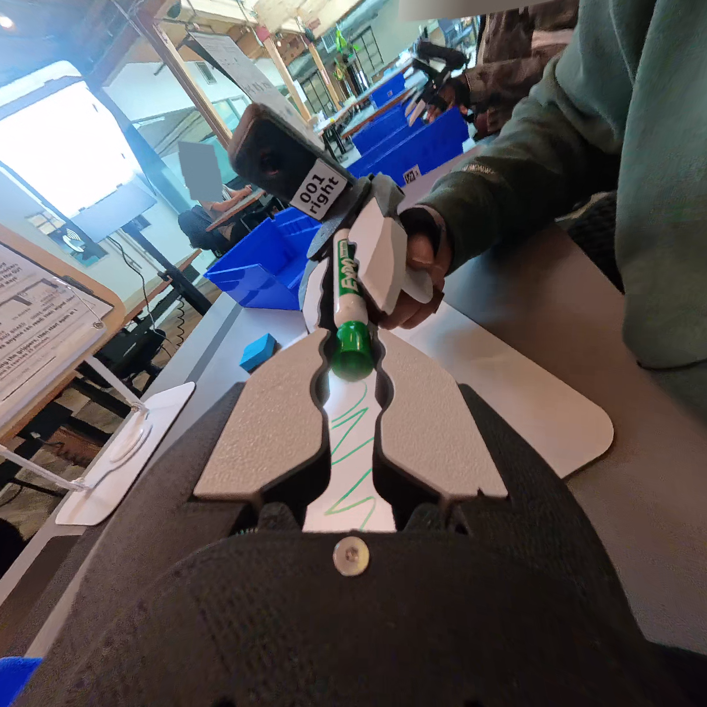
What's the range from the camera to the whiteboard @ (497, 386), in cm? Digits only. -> 21.8
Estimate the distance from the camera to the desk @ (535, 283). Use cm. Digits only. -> 26.8
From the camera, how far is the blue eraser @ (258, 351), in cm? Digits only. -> 41.8
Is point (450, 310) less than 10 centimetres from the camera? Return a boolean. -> False
